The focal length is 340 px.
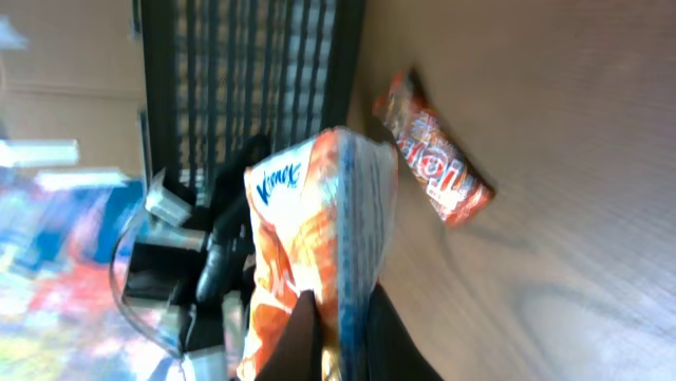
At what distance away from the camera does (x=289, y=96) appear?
1.545 ft

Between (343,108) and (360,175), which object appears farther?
(343,108)

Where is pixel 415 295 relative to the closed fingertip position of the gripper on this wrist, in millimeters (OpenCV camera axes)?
(89, 83, 283)

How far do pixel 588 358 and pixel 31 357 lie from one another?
54.25 inches

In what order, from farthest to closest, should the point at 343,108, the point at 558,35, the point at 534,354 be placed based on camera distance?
1. the point at 343,108
2. the point at 534,354
3. the point at 558,35

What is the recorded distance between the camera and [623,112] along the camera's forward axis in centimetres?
19.2

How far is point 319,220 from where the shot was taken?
0.087 meters

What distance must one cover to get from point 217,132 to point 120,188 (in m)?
0.606

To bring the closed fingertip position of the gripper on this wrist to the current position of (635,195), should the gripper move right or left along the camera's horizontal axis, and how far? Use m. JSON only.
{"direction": "right", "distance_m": 0.167}

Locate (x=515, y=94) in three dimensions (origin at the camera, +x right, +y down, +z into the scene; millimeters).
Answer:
(136, -71, 256)

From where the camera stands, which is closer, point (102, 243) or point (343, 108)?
point (343, 108)

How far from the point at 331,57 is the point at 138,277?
362mm

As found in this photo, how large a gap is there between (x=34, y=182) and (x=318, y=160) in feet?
3.348

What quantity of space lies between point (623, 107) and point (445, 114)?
149mm

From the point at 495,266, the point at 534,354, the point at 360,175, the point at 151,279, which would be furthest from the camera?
the point at 151,279

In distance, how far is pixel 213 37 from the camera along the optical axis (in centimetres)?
39.8

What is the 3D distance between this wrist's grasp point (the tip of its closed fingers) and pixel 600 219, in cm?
19.5

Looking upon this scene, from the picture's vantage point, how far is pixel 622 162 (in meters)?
0.193

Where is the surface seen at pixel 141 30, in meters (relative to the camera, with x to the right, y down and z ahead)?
(-0.202, -0.165, 0.354)

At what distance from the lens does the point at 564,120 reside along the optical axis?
0.223 m

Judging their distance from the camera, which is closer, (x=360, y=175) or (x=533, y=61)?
(x=360, y=175)

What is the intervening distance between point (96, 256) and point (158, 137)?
745 mm

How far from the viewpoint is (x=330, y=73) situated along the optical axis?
0.485m

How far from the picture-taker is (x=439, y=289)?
34.0 centimetres

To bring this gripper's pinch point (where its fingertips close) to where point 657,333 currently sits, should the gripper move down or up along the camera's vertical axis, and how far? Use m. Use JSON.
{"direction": "down", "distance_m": 0.042}

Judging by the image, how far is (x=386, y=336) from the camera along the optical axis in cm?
6.6

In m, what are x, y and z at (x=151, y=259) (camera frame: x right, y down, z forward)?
(-0.200, 0.078, 0.373)
